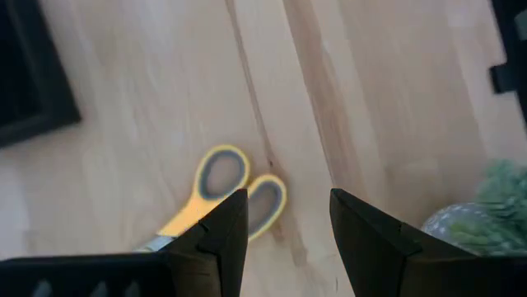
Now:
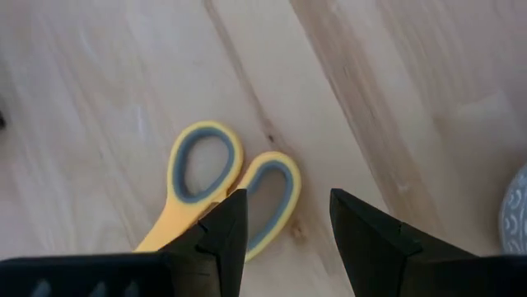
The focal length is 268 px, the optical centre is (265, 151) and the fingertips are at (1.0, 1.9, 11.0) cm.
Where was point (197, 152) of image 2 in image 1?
[218, 165]
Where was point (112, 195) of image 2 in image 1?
[152, 187]
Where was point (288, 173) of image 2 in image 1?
[279, 190]
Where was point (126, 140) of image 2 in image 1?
[168, 148]
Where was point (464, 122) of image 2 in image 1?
[406, 174]
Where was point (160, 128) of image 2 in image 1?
[194, 143]
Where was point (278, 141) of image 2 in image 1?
[276, 166]
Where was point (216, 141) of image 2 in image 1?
[232, 159]
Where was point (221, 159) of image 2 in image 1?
[234, 173]
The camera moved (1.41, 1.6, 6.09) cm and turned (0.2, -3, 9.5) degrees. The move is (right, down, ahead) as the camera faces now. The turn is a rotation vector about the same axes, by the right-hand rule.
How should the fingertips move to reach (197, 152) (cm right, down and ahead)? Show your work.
In image 1: (218, 165)
Lens distortion: small
Without the rotation = (218, 165) rotated by (-0.2, 3, -9.5) degrees = (235, 172)
Parallax in x = 235 − 197 = 38 px
Pixels from centre = 235 − 265 = -30 px
Depth = (focal length × move right − pixels from centre × move ahead) / parallax = (268 × 1.41 − (-30) × 6.09) / 38 = (377.88 − (-182.7)) / 38 = 560.58 / 38 = 14.8 cm
Right of the camera = (x − centre x) × depth / focal length = (197 − 265) × 14.8 / 268 = -3.8 cm
Down from the camera = (y − centre y) × depth / focal length = (152 − 151) × 14.8 / 268 = 0.1 cm
Offset = (right, down, depth) − fingertips = (-3.8, 0.1, 14.8) − (1.0, 1.9, 11.0) = (-4.8, -1.8, 3.8) cm
If I closed now, would that point be between the fingertips? no
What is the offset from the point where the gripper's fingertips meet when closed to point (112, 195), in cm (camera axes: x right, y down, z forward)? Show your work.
In image 1: (152, 187)
Lens distortion: small
Without the rotation = (152, 187) rotated by (-0.2, 3, -9.5) degrees = (175, 204)
Parallax in x = 175 − 112 = 63 px
Pixels from centre = 175 − 265 = -90 px
Depth = (focal length × move right − pixels from centre × move ahead) / parallax = (268 × 1.41 − (-90) × 6.09) / 63 = (377.88 − (-548.1)) / 63 = 925.98 / 63 = 14.7 cm
Right of the camera = (x − centre x) × depth / focal length = (112 − 265) × 14.7 / 268 = -8.4 cm
Down from the camera = (y − centre y) × depth / focal length = (195 − 151) × 14.7 / 268 = 2.4 cm
Offset = (right, down, depth) − fingertips = (-8.4, 2.4, 14.7) − (1.0, 1.9, 11.0) = (-9.4, 0.5, 3.7) cm
If I closed now, would that point be between the fingertips? no
